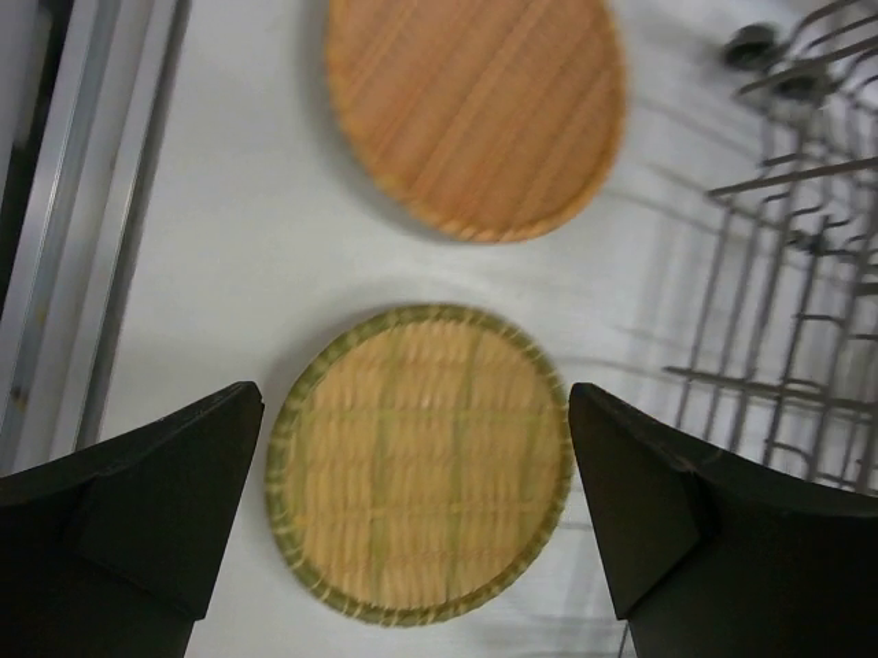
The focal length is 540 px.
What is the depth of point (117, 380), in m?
0.249
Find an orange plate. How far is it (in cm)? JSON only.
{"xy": [472, 110], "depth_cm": 29.2}
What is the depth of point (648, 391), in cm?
36.6
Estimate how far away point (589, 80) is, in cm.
31.1
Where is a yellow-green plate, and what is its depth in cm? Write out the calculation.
Pixel: (420, 459)
Edge pixels: (419, 305), (419, 624)
Size in the image = 624 - 305 = 319 px
Real size: about 17.5 cm
Distance from the camera = focal length * real size / size in the image = 540 * 17.5 / 319 = 29.6 cm
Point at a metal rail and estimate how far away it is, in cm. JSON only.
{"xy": [98, 221], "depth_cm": 26.9}
